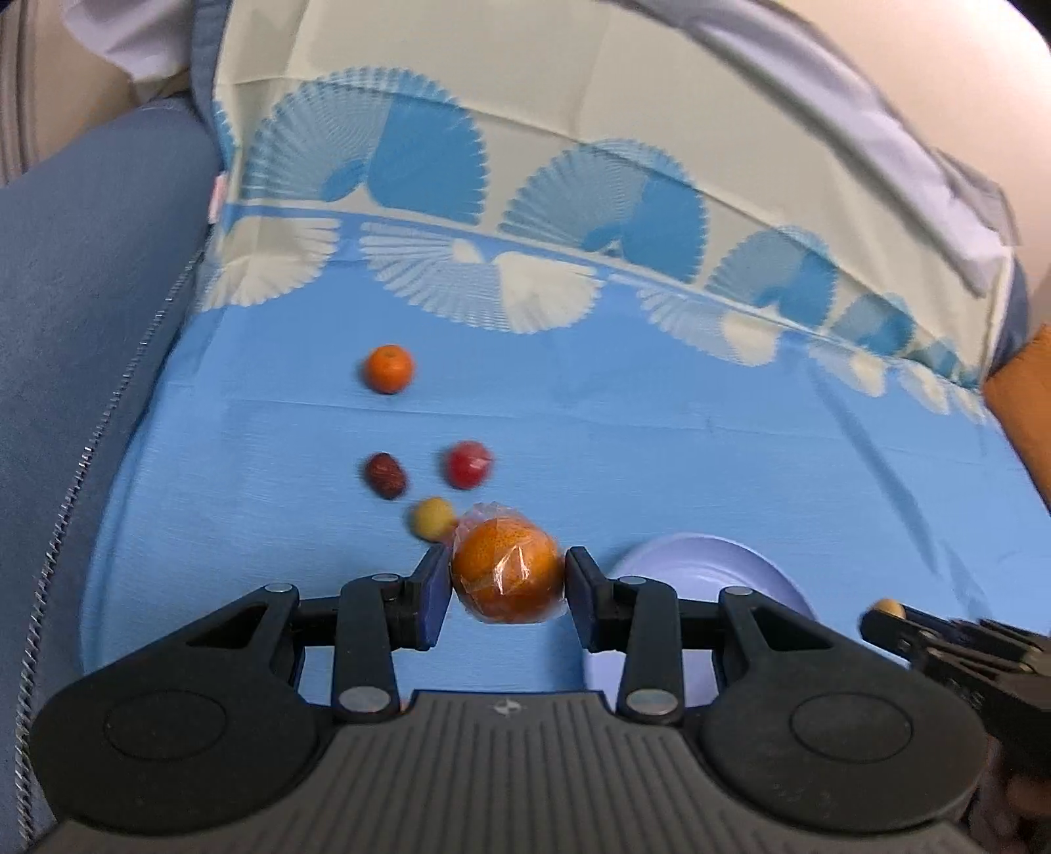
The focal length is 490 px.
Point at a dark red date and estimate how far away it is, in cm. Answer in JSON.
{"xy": [385, 473], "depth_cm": 30.7}
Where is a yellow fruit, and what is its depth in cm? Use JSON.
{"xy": [433, 518], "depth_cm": 29.4}
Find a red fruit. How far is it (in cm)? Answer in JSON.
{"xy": [468, 465], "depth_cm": 32.8}
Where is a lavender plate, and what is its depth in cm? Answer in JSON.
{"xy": [710, 564], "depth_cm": 33.0}
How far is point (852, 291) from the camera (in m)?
0.672
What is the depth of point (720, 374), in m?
0.522
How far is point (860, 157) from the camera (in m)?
0.507
